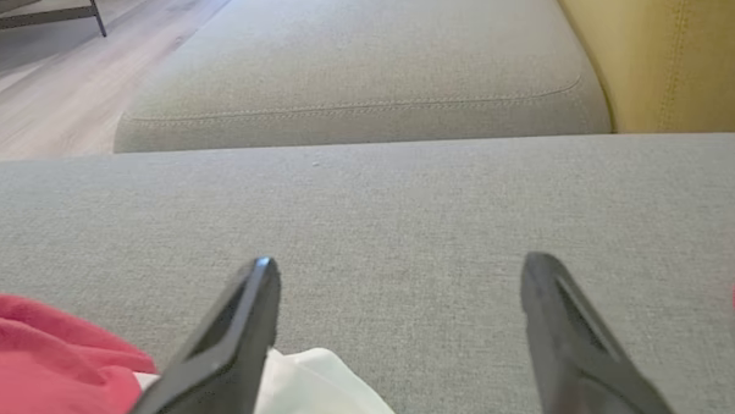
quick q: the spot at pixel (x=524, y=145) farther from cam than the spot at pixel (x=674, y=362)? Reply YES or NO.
YES.

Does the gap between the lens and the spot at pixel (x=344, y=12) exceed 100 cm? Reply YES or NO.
NO.

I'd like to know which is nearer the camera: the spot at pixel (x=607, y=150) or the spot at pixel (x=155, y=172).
spot at pixel (x=607, y=150)

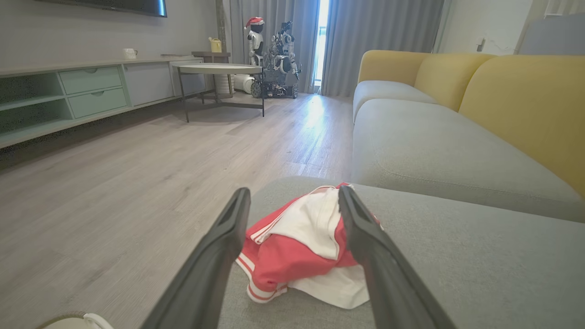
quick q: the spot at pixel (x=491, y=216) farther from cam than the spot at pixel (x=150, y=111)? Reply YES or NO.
NO.

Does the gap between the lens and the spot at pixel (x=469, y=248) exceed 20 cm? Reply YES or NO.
YES.

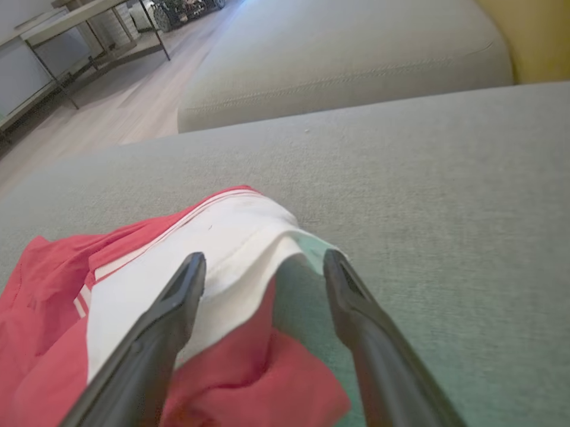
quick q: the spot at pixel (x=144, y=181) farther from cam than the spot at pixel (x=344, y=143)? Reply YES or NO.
YES.

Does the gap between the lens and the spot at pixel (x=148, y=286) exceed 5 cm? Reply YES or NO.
YES.

